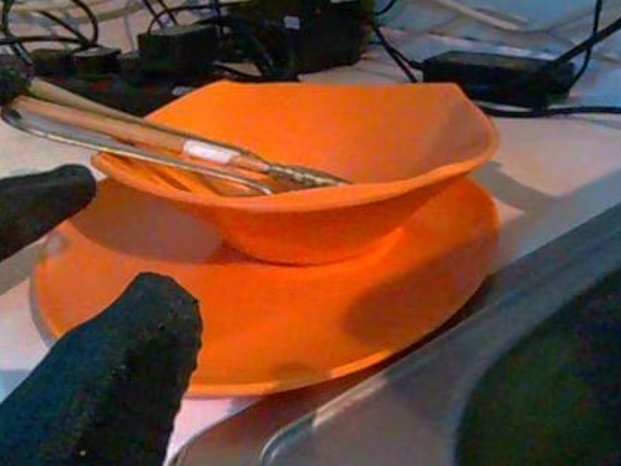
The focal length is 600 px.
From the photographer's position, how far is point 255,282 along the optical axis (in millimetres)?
283

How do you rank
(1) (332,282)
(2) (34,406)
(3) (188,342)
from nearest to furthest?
(2) (34,406) < (3) (188,342) < (1) (332,282)

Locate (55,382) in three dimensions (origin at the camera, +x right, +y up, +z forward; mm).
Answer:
(-30, -18, 71)

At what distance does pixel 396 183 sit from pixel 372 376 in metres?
0.07

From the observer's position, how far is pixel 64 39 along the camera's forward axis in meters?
0.69

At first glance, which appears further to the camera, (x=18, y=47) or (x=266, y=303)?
(x=18, y=47)

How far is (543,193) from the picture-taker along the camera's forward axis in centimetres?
36.3

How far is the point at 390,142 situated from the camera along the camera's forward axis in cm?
35.0

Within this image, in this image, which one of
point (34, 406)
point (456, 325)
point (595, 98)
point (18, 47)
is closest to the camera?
point (34, 406)

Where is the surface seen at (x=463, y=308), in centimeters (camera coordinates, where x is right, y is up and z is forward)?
(6.8, -3.3, 25.5)

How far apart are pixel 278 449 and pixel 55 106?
0.18 metres

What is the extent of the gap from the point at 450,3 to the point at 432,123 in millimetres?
334

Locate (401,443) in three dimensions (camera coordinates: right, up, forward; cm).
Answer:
(3.1, -7.0, 19.2)

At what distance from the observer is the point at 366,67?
67.9 cm

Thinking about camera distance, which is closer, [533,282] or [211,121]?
[533,282]

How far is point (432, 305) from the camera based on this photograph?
24.5 cm

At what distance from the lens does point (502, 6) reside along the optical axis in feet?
1.86

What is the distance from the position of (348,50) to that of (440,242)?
444mm

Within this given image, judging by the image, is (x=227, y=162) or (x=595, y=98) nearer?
(x=227, y=162)

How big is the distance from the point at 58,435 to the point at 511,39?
1.923ft

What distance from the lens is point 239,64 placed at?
630 millimetres

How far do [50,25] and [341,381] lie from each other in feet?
2.11

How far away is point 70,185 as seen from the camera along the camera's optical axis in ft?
0.73
